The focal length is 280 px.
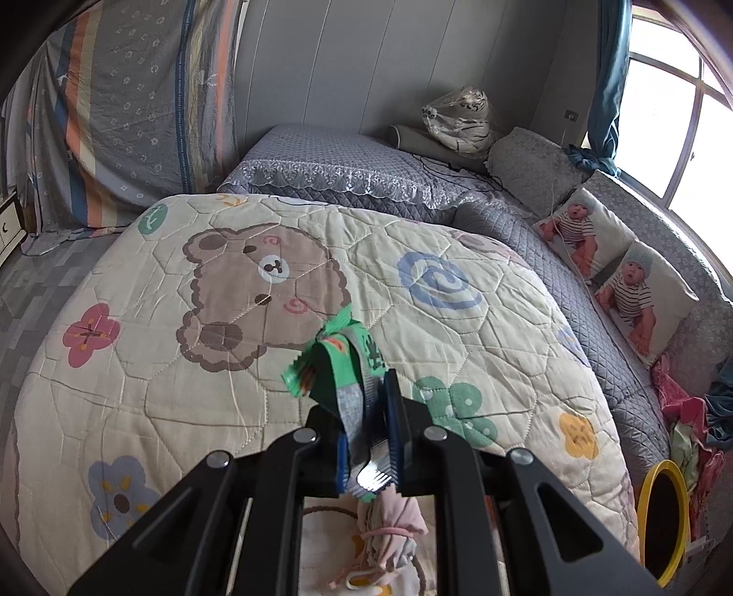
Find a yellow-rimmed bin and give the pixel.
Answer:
[664, 518]

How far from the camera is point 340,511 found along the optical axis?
158 mm

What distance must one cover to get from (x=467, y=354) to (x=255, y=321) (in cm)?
21.7

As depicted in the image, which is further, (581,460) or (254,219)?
(254,219)

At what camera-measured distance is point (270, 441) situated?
183 millimetres

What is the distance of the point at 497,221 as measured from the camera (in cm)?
99.0

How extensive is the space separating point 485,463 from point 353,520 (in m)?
0.140

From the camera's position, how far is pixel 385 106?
61.76 inches

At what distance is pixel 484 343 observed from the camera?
0.979 ft

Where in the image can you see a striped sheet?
[138,115]

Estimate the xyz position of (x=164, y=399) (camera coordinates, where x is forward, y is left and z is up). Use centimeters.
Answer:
(17.7, 16.4, -7.1)

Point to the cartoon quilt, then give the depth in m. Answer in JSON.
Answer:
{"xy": [229, 367], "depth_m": 0.214}

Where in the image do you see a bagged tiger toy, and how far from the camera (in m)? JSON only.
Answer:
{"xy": [461, 119], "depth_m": 1.482}

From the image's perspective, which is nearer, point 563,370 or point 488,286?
point 563,370

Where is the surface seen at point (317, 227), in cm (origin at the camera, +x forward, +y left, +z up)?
(38.5, 7.1, 12.0)

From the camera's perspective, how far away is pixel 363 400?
95 millimetres

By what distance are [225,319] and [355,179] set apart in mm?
925

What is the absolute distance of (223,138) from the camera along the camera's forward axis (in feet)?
3.842

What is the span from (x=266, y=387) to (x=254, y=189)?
3.156 ft

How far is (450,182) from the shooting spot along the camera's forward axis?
1.241 metres
